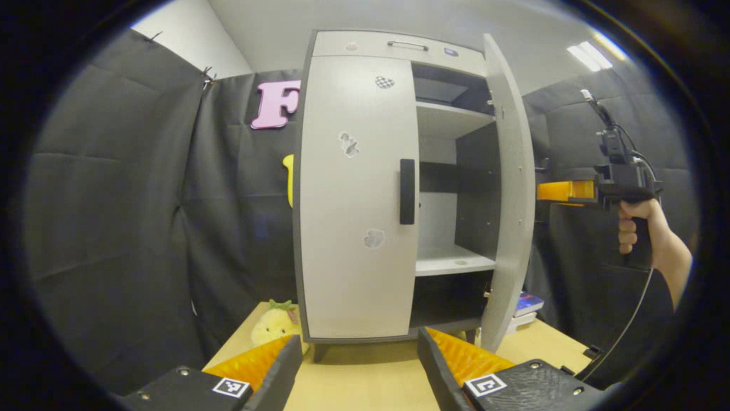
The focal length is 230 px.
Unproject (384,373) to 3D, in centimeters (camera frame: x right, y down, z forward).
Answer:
(6.7, 58.3, 51.7)

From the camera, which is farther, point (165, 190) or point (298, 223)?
point (165, 190)

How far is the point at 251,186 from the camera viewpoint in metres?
0.992

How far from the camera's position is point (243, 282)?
0.988m

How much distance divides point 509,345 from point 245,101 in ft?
5.589

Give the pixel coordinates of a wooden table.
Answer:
(359, 404)

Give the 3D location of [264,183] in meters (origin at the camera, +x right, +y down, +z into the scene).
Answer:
(-0.478, -0.125, 1.005)

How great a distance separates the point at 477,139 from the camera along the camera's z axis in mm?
641

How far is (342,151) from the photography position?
50.5 centimetres

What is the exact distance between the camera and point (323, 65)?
0.496 metres

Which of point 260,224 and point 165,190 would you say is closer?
point 165,190

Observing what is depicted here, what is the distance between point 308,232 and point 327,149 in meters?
0.221

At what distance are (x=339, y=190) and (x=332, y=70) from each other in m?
0.371

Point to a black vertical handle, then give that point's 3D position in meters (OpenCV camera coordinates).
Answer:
(407, 191), at (0.094, -0.035, 0.492)

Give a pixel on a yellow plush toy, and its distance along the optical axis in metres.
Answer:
[274, 322], 0.587 metres

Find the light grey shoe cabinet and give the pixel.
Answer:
(359, 44)

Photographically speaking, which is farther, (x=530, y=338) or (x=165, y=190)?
(x=165, y=190)

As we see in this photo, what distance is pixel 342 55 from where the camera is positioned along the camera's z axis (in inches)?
19.77

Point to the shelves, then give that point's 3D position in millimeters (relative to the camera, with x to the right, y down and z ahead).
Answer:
[451,259], at (261, 178, 627)

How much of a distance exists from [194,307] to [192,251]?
378 mm

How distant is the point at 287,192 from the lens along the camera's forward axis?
1025 millimetres

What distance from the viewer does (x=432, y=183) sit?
81.6cm
